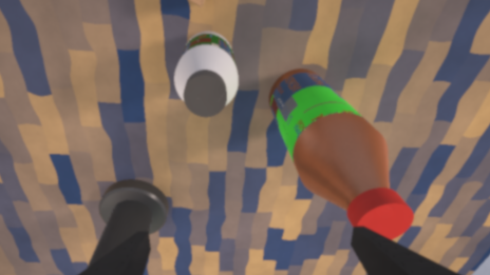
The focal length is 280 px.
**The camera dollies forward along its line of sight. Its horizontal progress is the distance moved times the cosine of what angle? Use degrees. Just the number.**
61

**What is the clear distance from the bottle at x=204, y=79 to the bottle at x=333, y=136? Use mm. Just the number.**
49

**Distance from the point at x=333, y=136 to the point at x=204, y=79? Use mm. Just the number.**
92

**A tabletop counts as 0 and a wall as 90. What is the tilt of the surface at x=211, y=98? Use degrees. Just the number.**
0

